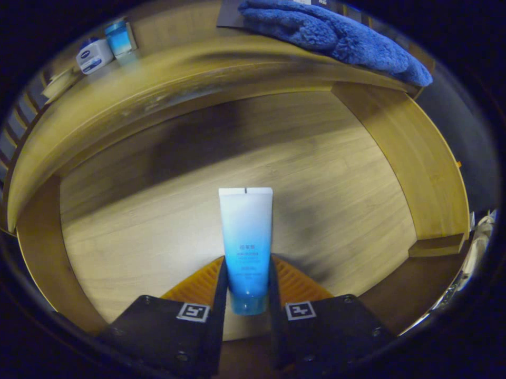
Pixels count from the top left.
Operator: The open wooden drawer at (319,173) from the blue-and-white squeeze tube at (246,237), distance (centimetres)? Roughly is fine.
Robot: Approximately 12 centimetres.
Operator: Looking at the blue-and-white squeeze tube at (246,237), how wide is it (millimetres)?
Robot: Roughly 35 millimetres.
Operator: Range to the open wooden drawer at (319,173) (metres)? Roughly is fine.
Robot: The open wooden drawer at (319,173) sits about 0.18 metres away.
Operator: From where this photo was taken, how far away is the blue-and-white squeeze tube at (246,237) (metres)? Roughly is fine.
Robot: Approximately 0.12 metres.
